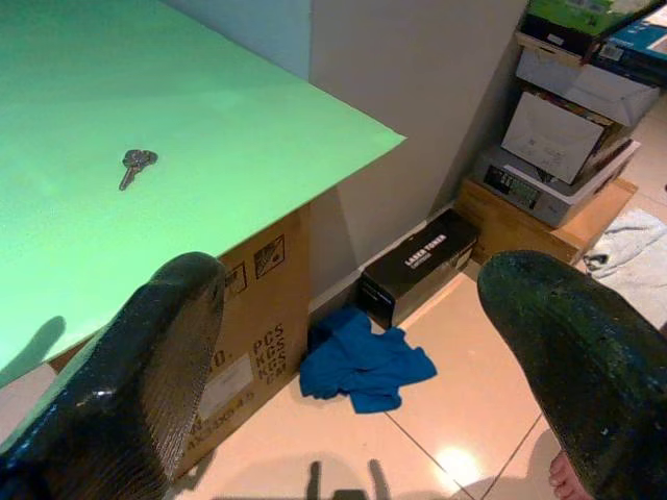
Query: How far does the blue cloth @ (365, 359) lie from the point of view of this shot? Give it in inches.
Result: 32.7in.
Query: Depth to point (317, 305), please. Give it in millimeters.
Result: 833mm.
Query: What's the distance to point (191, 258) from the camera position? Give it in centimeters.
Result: 9.6cm.
